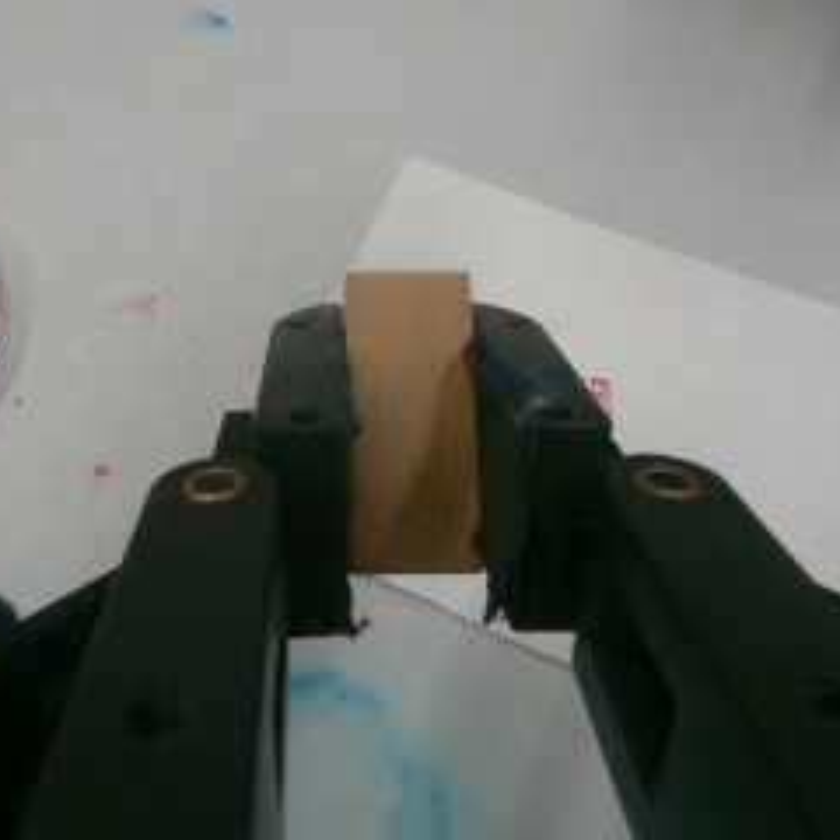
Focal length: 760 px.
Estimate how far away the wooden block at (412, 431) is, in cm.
10.1
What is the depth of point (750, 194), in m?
0.192
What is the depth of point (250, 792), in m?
0.046
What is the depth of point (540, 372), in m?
0.091
